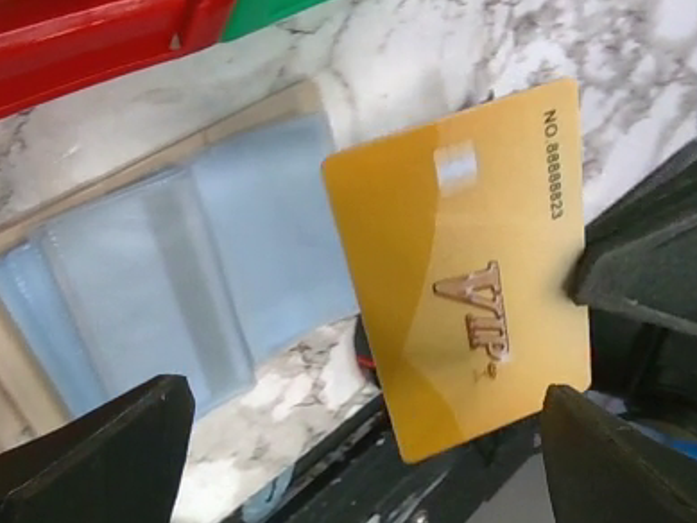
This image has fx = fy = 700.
Comparing the point at (502,246) with the point at (635,380), the nearer to the camera is the point at (502,246).
The distance of the point at (502,246) from the point at (276,63) is about 6.7 inches.
Of the pair the point at (301,371) and the point at (70,171), the one farther out is the point at (301,371).
Looking at the point at (520,58) and the point at (276,63), the camera sits closer to the point at (276,63).
From where the picture was taken, the point at (352,378) is about 14.2 inches away.
